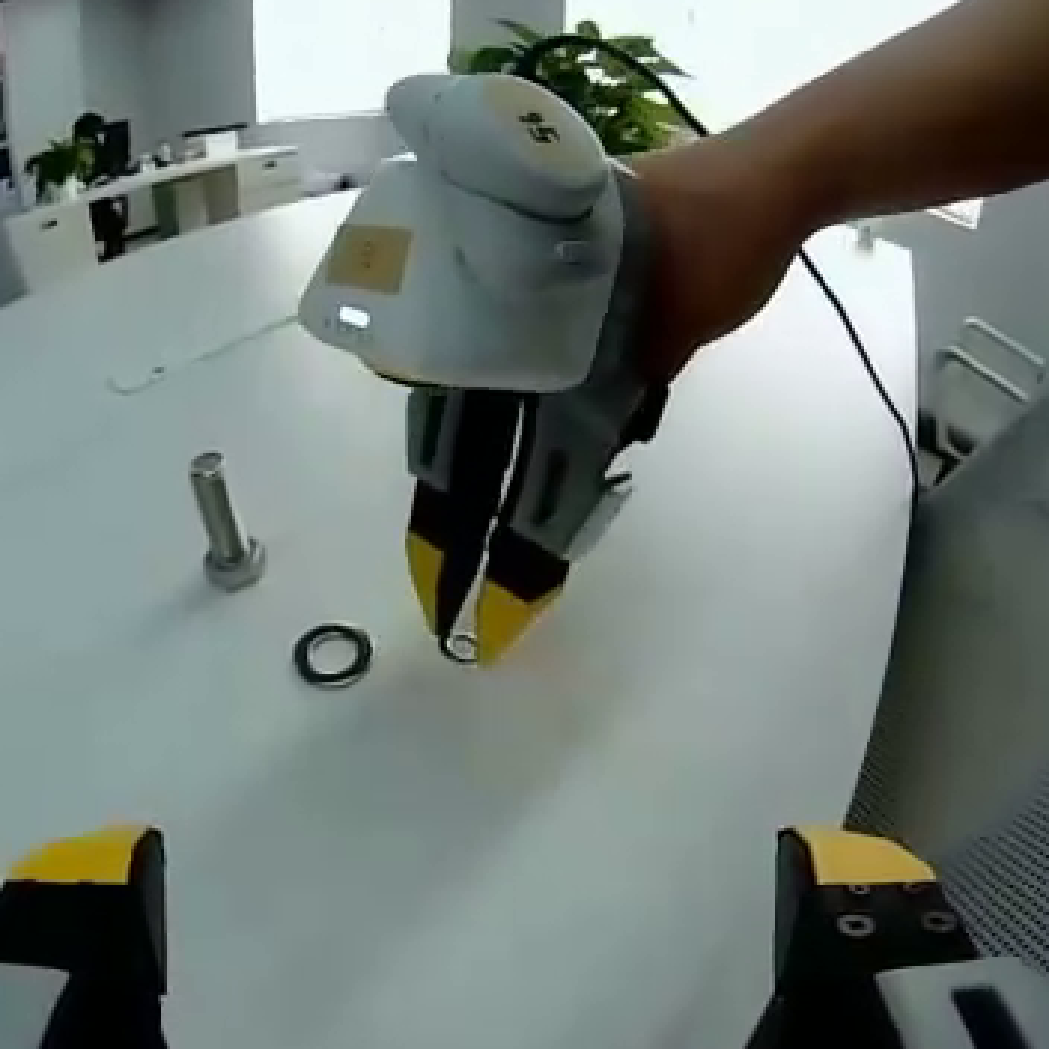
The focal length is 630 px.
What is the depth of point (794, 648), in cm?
27.1
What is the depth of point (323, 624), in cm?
28.1
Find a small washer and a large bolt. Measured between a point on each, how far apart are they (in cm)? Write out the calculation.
Small washer: pixel (314, 639), depth: about 27.5 cm
Large bolt: pixel (233, 558), depth: about 29.6 cm
Offset across the image: about 5.8 cm
Depth offset = 29.6 - 27.5 = 2.1 cm
Total distance = sqrt(offset across the image^2 + depth offset^2) = sqrt(5.8^2 + 2.1^2) = 6.2 cm
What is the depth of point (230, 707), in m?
0.247
